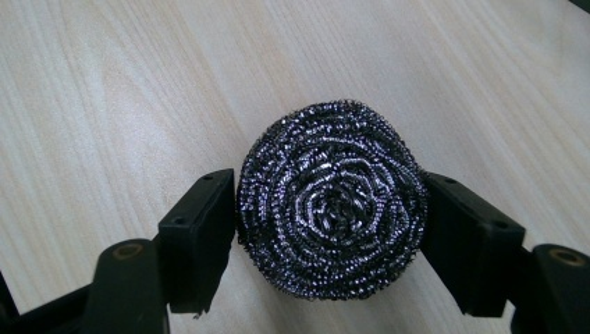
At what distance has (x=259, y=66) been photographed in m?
0.125

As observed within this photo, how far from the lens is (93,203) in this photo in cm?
12.0

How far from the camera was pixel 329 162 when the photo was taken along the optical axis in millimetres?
74

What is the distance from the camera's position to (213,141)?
0.123 m

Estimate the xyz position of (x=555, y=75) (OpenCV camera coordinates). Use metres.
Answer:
(0.110, -0.038, 0.126)

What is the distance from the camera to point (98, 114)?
123mm

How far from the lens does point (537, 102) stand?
0.125m

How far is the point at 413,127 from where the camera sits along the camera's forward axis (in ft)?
0.407

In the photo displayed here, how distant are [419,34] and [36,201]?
0.170 m

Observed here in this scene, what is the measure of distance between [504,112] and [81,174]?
0.175m

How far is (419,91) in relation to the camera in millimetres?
125

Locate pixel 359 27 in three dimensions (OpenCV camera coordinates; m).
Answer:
(0.027, -0.059, 0.127)

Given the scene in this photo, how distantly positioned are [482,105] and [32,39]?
0.188 metres

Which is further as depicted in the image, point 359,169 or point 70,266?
point 70,266

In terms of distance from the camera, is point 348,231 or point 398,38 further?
point 398,38

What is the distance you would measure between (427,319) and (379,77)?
0.325 ft

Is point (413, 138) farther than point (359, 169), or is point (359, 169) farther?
point (413, 138)
